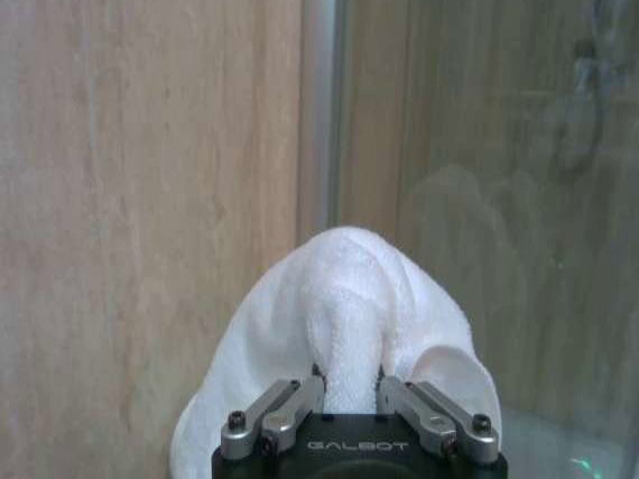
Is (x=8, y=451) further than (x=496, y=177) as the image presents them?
No

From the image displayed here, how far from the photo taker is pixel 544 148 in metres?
0.364

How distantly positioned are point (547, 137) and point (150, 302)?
38.6cm

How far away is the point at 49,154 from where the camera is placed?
21.7 centimetres

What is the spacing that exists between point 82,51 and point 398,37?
0.313 metres

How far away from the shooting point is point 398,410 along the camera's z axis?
136 millimetres

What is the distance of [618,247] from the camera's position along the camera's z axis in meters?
0.340

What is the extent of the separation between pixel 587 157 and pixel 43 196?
443mm

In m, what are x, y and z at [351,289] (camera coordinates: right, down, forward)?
(0.016, 0.018, 0.174)

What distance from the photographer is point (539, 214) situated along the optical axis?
1.218ft

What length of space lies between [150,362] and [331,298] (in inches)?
7.55

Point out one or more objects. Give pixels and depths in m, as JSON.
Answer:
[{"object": "white towel", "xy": [357, 315], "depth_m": 0.167}]

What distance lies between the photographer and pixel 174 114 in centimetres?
28.6

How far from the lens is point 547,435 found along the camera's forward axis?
0.390 m

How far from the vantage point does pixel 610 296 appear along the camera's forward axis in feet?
1.137

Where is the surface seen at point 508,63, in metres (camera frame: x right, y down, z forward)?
(0.196, -0.137, 0.375)

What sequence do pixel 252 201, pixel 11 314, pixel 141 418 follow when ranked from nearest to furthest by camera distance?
pixel 11 314 < pixel 141 418 < pixel 252 201

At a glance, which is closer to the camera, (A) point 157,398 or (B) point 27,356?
(B) point 27,356
